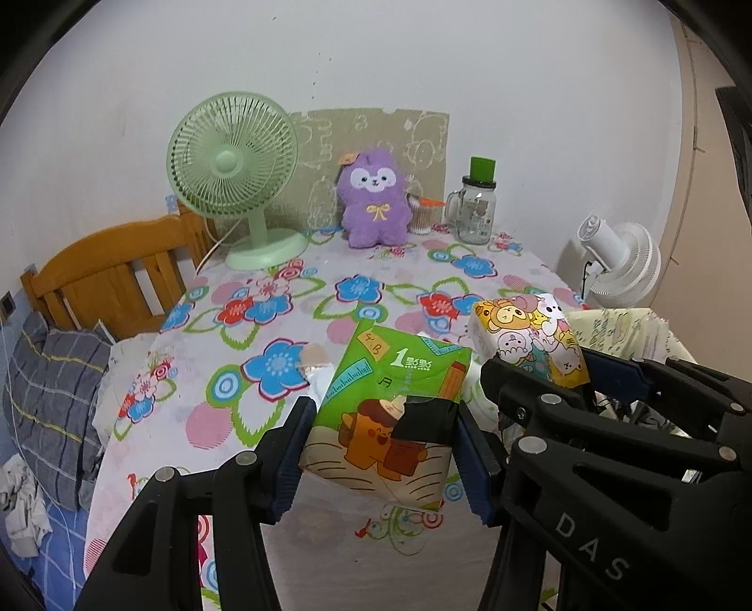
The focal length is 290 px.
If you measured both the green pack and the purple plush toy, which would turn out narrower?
the green pack
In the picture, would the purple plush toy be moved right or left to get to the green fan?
left
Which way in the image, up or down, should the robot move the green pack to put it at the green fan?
up
